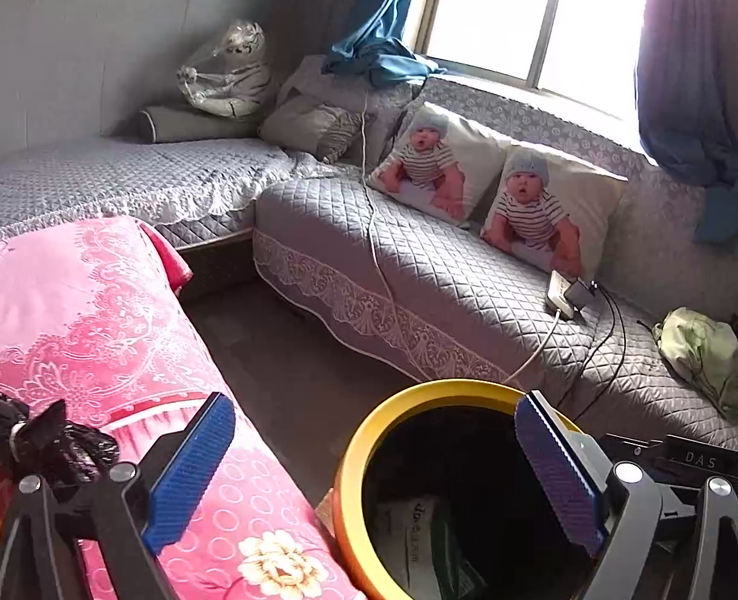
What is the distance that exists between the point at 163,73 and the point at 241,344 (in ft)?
4.716

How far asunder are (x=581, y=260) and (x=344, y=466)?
968mm

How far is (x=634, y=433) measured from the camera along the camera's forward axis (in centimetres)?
56.4

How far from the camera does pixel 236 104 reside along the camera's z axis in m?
1.550

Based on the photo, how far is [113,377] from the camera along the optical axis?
23.4 centimetres

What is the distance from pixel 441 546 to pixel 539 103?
1.462m

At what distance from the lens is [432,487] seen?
0.385 m

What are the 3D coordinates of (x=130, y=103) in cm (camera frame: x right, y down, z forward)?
(-117.0, -94.4, 135.1)

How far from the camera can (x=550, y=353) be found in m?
0.649

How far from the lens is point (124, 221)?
47.6 cm

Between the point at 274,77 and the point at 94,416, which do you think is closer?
the point at 94,416

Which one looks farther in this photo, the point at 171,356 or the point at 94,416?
the point at 171,356

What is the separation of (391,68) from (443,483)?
62.93 inches

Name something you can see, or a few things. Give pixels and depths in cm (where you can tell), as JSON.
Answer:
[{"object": "pink flowered cloth", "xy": [91, 334], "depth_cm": 25.8}, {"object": "packet", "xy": [413, 539], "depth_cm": 35.3}, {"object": "grey quilted corner sofa", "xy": [438, 272], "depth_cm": 78.9}, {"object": "knotted black bag", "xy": [33, 442]}]

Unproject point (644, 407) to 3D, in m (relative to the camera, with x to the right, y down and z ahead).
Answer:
(0.531, 0.213, 0.555)

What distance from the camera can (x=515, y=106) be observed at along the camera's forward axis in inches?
46.49

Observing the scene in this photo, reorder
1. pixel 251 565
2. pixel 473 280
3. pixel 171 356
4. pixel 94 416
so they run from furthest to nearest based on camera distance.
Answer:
pixel 473 280, pixel 171 356, pixel 94 416, pixel 251 565

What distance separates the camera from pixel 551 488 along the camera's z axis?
0.085 m
